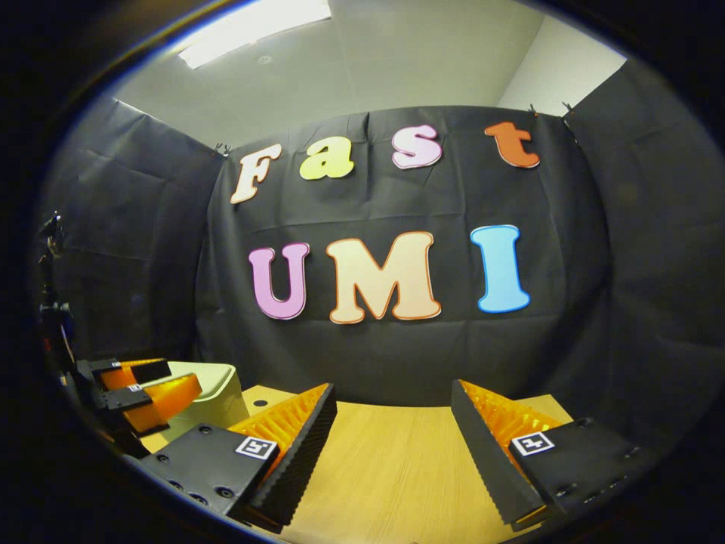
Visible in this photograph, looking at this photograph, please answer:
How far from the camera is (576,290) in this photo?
22.84 inches

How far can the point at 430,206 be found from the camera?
29.96 inches

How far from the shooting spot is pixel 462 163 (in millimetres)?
756

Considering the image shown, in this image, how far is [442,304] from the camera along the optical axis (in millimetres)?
697

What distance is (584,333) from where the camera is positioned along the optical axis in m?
0.558

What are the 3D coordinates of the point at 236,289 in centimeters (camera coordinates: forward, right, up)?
(90.4, -50.9, -6.7)

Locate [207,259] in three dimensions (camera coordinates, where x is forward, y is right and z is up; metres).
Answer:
(0.992, -0.723, 0.085)

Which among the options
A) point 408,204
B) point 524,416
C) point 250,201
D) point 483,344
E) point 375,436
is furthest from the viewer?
point 250,201

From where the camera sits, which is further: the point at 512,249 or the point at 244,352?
the point at 244,352

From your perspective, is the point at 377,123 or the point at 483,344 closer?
the point at 483,344

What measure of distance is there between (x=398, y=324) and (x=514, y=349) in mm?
377

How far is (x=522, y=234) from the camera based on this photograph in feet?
2.165

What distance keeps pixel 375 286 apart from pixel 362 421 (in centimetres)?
48.0

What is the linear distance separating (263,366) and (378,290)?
564 mm

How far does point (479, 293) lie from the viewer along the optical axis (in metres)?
0.671

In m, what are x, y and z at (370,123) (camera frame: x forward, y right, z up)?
(0.918, 0.013, 0.746)

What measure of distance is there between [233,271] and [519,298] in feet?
3.409

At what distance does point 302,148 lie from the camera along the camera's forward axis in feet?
3.183

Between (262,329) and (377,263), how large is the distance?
19.95 inches

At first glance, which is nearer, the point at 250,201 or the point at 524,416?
the point at 524,416

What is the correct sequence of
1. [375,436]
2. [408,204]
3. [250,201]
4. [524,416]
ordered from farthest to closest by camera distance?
[250,201], [408,204], [375,436], [524,416]

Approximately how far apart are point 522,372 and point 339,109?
165.3 cm

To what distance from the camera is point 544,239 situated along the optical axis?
0.636m
